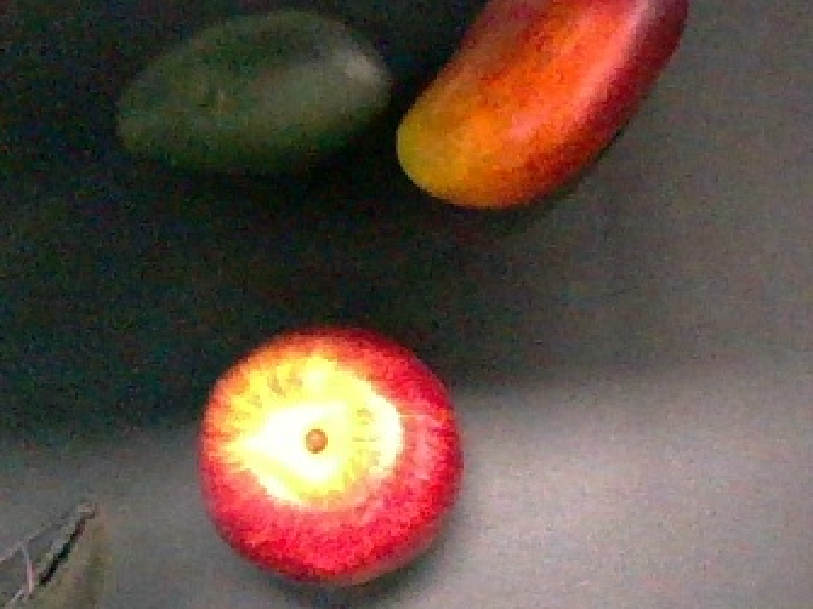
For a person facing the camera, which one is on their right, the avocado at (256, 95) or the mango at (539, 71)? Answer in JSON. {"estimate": "the avocado"}
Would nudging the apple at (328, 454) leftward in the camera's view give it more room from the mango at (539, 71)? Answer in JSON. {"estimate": "yes"}
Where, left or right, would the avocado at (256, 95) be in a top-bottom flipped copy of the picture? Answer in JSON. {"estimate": "left"}
